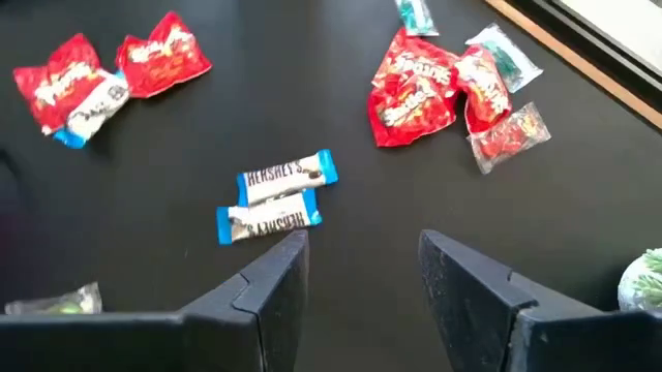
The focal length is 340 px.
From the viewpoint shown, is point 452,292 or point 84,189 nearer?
point 452,292

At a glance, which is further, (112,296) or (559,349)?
(112,296)

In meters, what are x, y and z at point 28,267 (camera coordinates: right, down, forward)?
(-0.283, 0.074, 0.303)

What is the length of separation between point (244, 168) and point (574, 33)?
0.363m

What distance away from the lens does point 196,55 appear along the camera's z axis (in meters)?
0.349

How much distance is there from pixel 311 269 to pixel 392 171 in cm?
11.9

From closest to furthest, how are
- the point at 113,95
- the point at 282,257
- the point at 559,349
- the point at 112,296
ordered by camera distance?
the point at 559,349 → the point at 282,257 → the point at 112,296 → the point at 113,95

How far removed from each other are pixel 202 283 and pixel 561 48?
428mm

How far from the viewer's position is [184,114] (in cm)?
33.9

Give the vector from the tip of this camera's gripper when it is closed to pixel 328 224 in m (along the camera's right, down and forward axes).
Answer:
(-0.019, 0.017, 0.201)

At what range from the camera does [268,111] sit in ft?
1.111

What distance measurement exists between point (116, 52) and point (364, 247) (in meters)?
0.331

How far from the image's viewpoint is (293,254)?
0.273 ft

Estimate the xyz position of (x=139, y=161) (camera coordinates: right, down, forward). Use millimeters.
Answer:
(-196, -24, 327)

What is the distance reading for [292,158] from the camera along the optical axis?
32.6 cm

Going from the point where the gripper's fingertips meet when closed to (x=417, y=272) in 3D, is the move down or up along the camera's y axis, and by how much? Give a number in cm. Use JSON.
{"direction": "down", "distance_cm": 5.9}

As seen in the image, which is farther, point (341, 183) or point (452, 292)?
point (341, 183)

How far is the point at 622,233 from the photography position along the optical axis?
30.4 cm

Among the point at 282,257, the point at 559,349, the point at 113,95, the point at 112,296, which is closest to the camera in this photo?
the point at 559,349

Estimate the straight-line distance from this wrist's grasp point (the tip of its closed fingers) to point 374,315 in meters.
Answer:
0.205

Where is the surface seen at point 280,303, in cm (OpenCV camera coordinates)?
(-1.2, 2.5, 7.0)

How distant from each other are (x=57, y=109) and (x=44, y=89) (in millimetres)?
27

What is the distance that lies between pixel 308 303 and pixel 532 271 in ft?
0.659

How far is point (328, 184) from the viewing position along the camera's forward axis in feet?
1.031

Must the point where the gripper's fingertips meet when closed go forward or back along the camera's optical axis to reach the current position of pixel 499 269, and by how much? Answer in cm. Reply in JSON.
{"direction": "back", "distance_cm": 3.4}

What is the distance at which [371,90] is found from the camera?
0.342 meters

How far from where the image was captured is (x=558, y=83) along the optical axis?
341 mm
